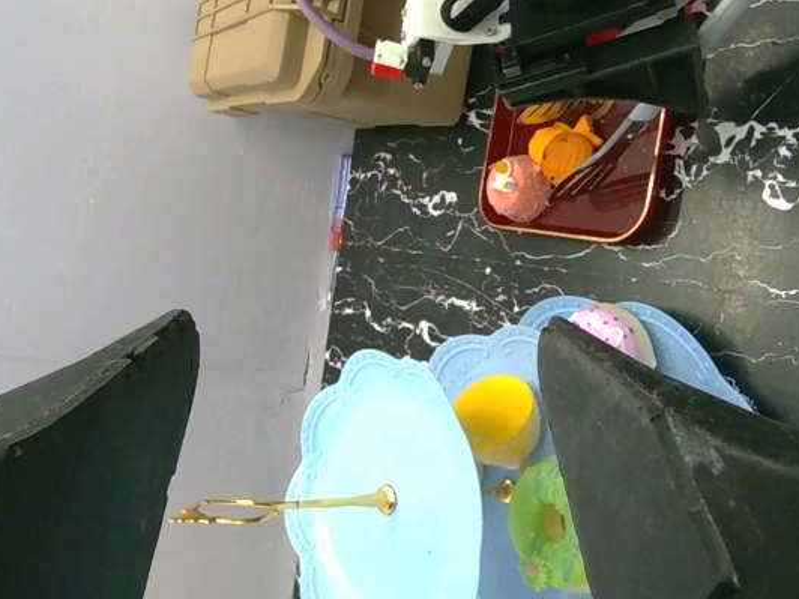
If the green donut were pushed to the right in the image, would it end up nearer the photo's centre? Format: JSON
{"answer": "no"}
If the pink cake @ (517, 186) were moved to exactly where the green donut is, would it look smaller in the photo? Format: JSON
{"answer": "no"}
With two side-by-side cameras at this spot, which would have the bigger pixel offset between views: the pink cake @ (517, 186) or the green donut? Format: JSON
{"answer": "the green donut"}
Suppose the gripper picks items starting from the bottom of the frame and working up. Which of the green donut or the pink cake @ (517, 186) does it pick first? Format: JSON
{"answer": "the green donut"}
